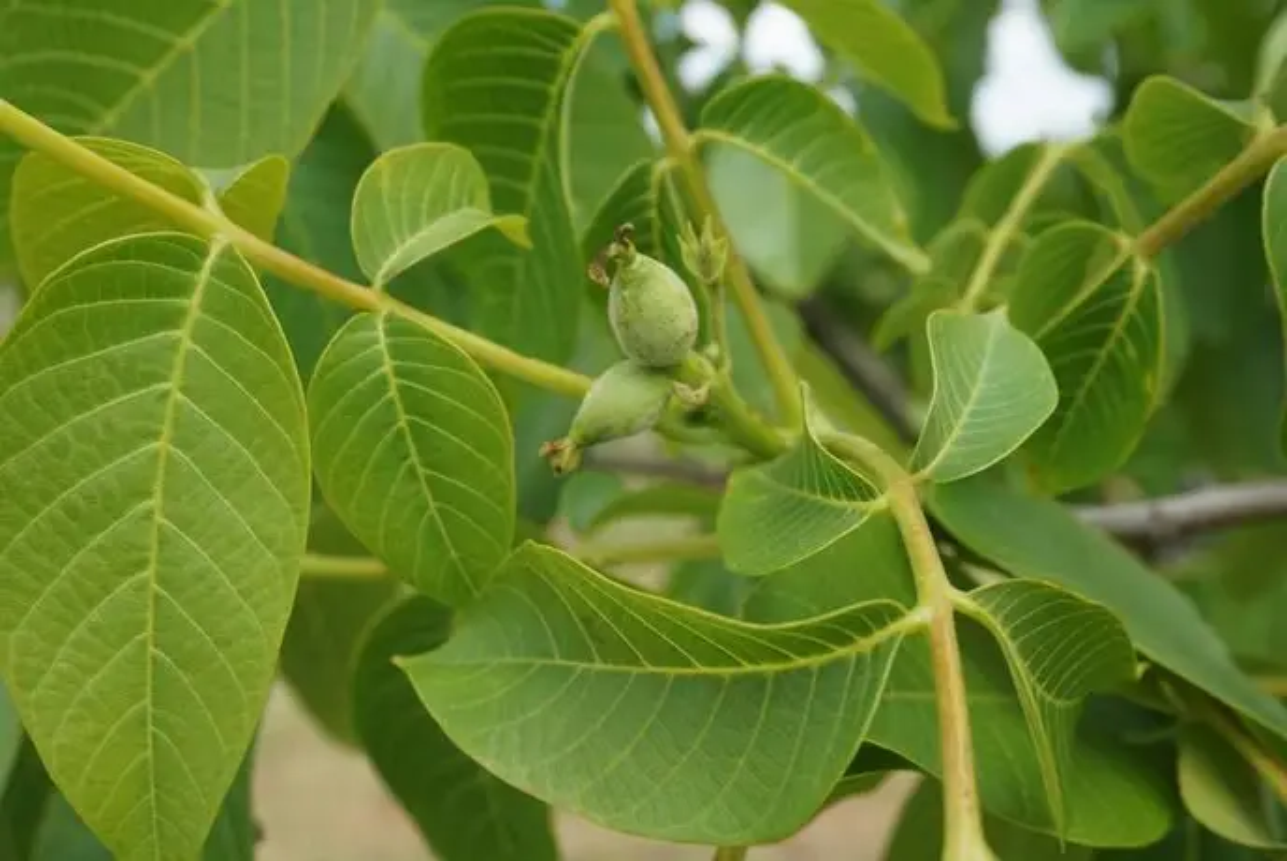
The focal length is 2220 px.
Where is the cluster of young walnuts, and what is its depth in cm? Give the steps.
Pixel: (644, 349)
Edge pixels: (575, 468), (661, 262)
Size in the image = √((661 - 575)² + (468 - 262)²) = 223 px
True size ≈ 3.7 cm
Depth = focal length · true size / size in the image = 2220 · 3.7 / 223 = 36.8 cm
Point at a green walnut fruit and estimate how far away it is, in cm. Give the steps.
Pixel: (612, 412)
Edge pixels: (549, 459), (661, 373)
Size in the image = √((661 - 549)² + (459 - 373)²) = 141 px
True size ≈ 2.3 cm
Depth = focal length · true size / size in the image = 2220 · 2.3 / 141 = 36.2 cm
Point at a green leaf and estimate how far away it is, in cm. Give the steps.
Pixel: (657, 702)
Edge pixels: (403, 665), (863, 729)
Size in the image = √((863 - 403)² + (729 - 665)²) = 464 px
True size ≈ 7.3 cm
Depth = focal length · true size / size in the image = 2220 · 7.3 / 464 = 34.9 cm
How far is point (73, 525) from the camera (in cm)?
34.1
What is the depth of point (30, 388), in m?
0.342
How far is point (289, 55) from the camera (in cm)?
40.6
